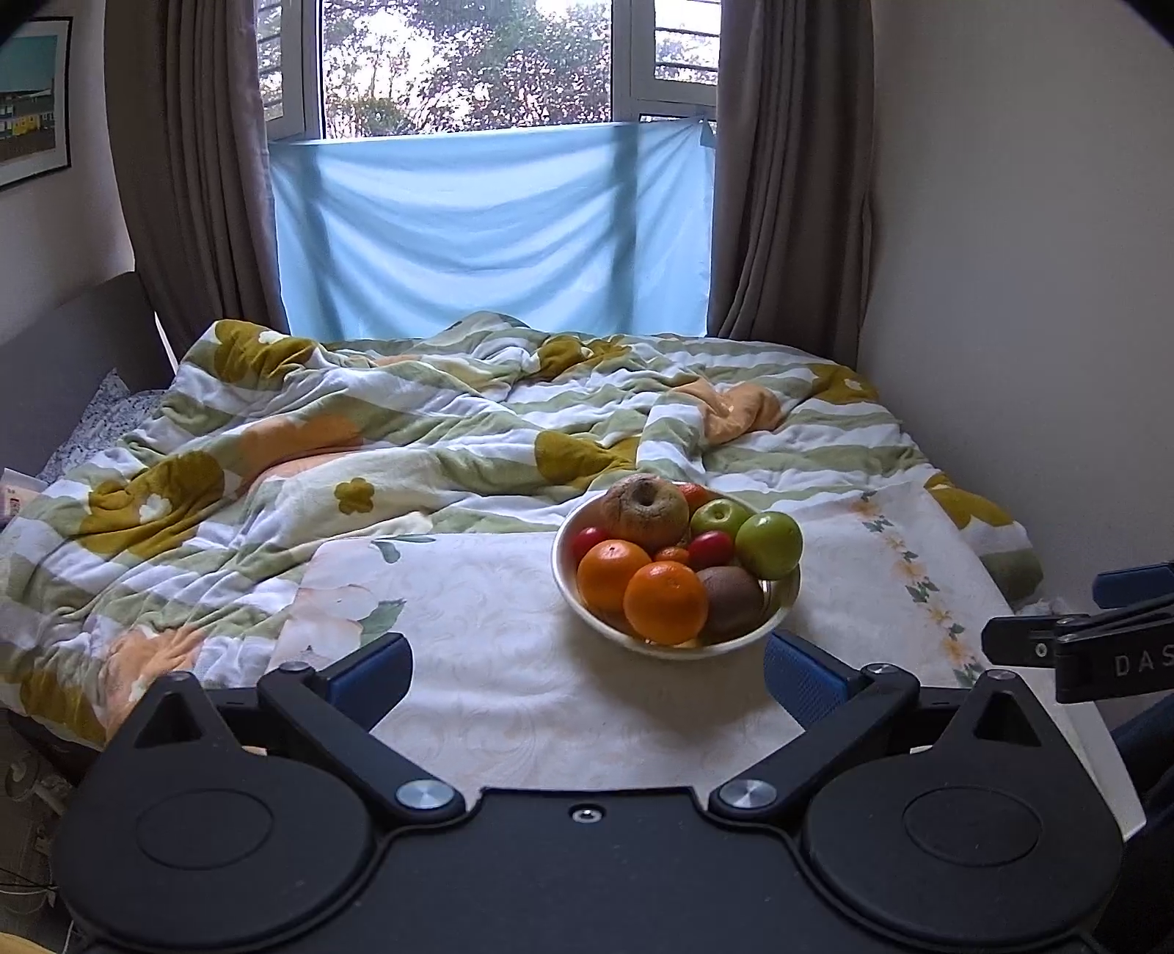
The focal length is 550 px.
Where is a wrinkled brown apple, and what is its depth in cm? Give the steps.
Location: (644, 511)
Endpoints: (606, 493), (687, 529)
Size in the image = √((687 - 606)² + (529 - 493)²) = 89 px
Real size ≈ 7.2 cm
Depth = focal length · real size / size in the image = 550 · 7.2 / 89 = 44.5 cm
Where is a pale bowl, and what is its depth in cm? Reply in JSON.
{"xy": [782, 610], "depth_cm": 38.5}
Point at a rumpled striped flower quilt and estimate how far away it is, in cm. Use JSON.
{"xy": [412, 434], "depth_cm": 97.1}
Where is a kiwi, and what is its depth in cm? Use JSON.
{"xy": [731, 602], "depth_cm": 38.3}
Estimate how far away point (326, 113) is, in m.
1.142
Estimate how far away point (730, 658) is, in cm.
39.0
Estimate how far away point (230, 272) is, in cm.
118.8
